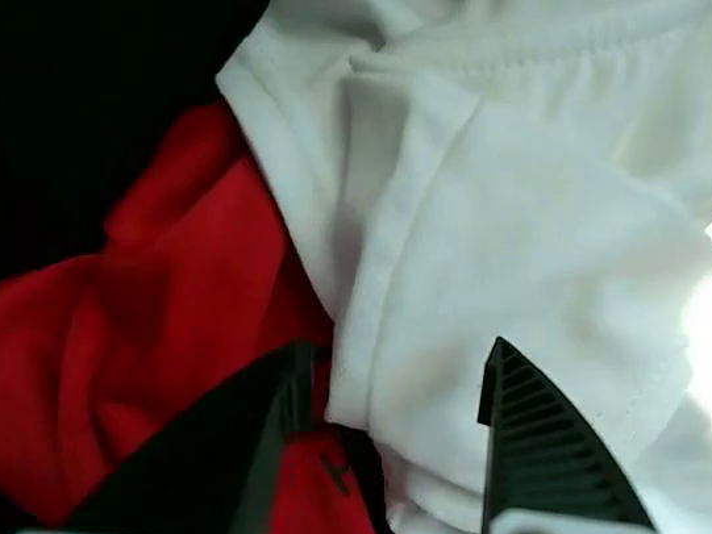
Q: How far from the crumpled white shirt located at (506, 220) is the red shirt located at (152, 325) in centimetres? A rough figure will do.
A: around 9 centimetres
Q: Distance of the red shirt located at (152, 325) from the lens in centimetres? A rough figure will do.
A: around 16 centimetres
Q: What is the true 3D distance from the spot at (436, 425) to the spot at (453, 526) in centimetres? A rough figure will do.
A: around 4 centimetres
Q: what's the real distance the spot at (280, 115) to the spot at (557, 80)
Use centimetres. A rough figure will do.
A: around 7 centimetres
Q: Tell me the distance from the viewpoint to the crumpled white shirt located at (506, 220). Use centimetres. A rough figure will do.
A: around 15 centimetres
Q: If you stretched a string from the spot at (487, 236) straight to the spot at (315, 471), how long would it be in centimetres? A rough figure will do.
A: around 8 centimetres
